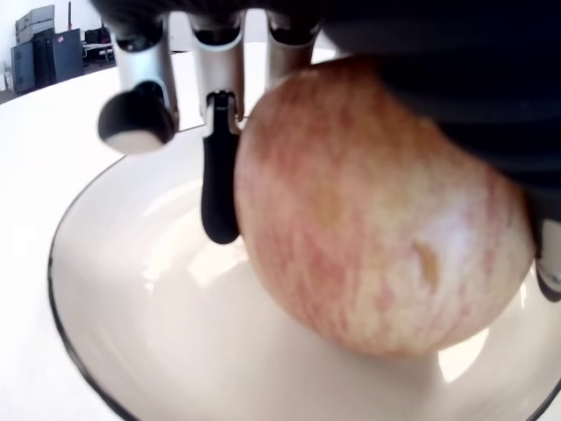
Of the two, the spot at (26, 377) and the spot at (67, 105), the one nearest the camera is the spot at (26, 377).
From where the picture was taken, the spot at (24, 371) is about 9 cm away.
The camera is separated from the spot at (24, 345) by 10 cm.
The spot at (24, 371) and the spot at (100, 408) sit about 4 cm from each other.
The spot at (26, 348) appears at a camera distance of 10 cm.
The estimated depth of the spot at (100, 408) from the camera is 9 cm.
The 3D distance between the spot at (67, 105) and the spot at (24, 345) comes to 39 cm.
